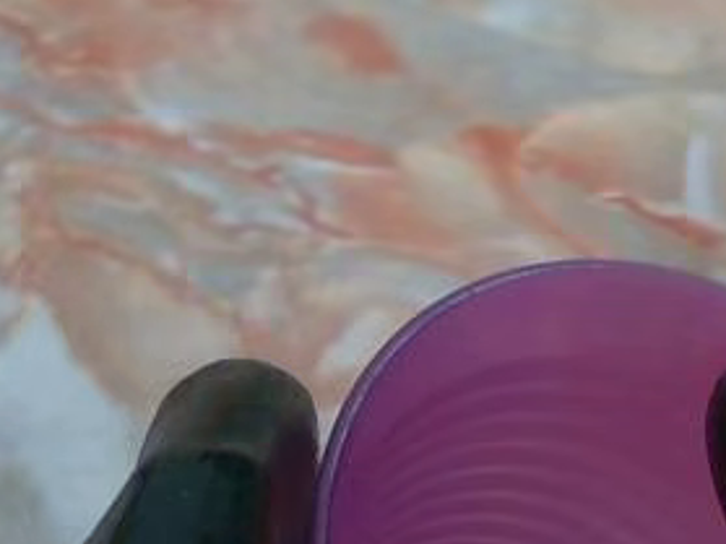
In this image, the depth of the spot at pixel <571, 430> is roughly 13 cm.
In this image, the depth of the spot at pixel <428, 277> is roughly 23 cm.
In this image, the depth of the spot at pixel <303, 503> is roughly 8 cm.
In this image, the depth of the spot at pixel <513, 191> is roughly 25 cm.
